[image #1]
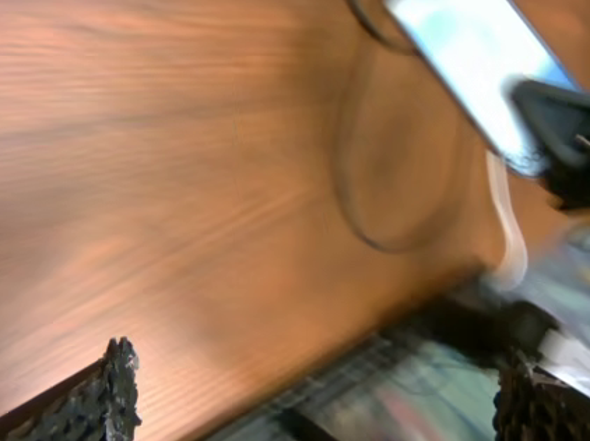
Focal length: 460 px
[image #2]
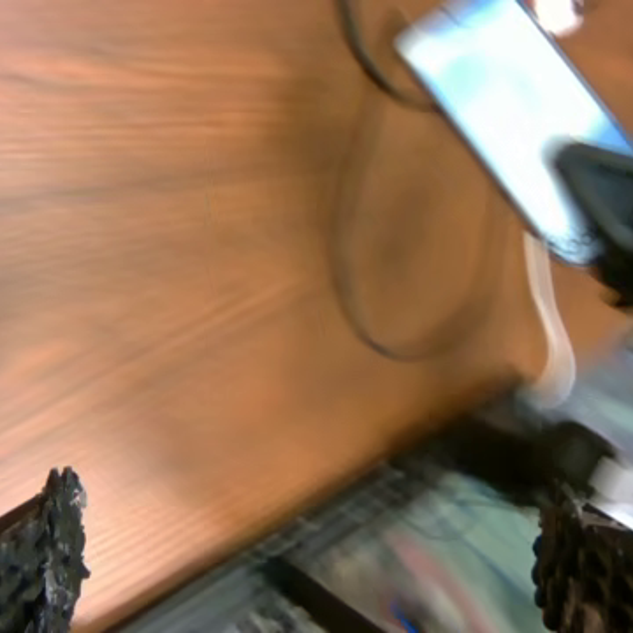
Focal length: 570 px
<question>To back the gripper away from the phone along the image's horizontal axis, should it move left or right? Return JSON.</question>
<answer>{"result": "left"}</answer>
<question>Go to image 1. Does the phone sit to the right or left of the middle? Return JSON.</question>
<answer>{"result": "right"}</answer>
